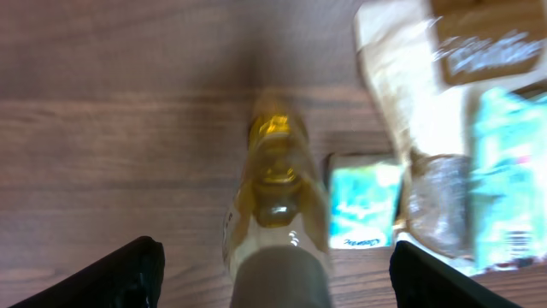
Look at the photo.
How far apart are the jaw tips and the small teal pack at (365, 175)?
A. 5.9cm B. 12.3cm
B
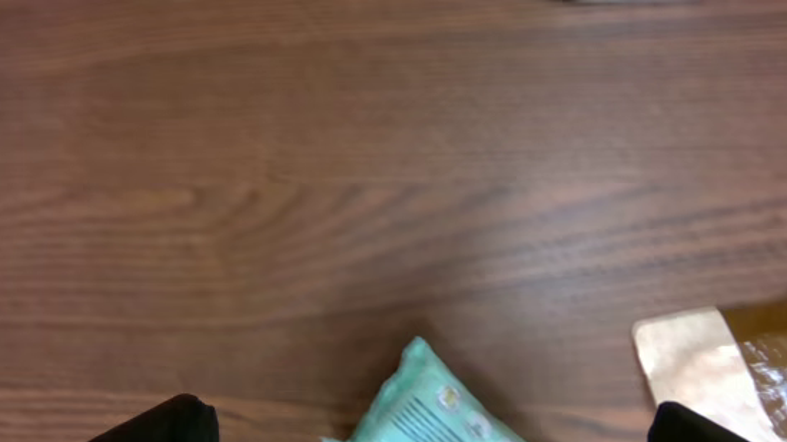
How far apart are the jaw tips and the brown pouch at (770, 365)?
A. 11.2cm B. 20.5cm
B
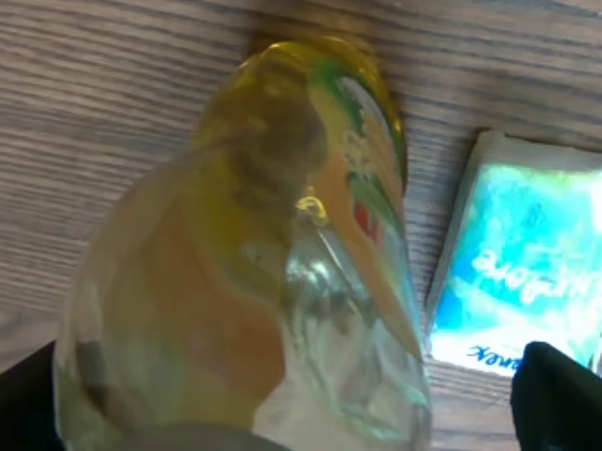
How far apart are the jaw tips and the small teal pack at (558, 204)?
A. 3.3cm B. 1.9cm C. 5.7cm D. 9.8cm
D
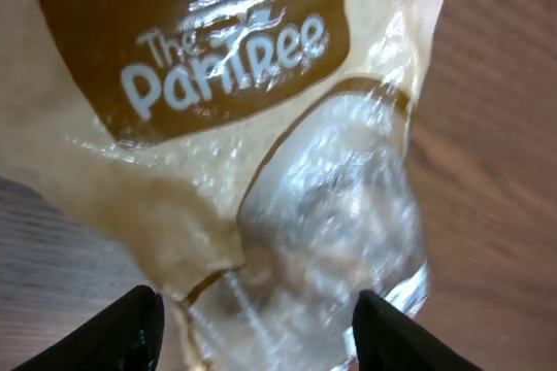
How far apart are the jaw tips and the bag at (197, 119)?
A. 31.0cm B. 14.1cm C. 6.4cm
C
